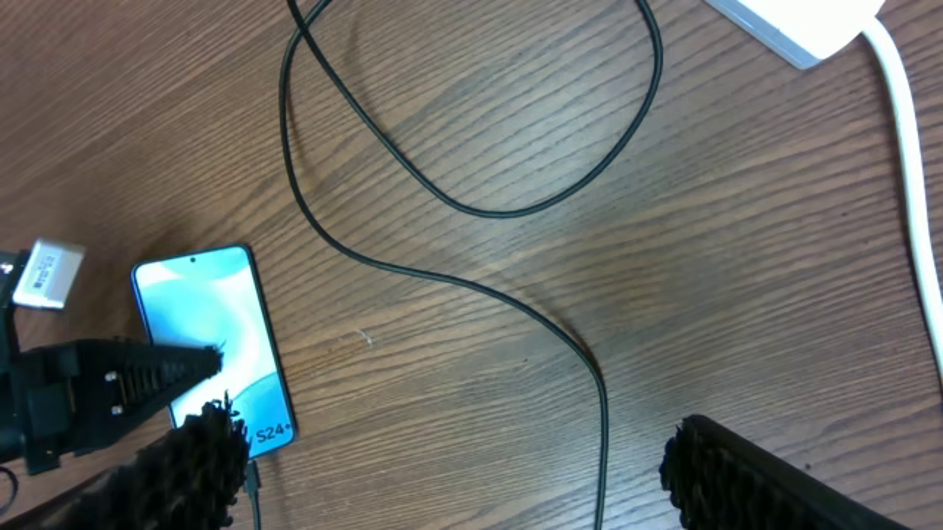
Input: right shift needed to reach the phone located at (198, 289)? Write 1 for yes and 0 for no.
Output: 0
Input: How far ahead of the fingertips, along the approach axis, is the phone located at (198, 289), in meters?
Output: 0.243
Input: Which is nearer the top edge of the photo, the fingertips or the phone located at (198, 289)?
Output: the phone located at (198, 289)
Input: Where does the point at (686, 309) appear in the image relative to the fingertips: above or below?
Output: above
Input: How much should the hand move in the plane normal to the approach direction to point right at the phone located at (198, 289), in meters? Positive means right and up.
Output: (-0.204, -0.095)
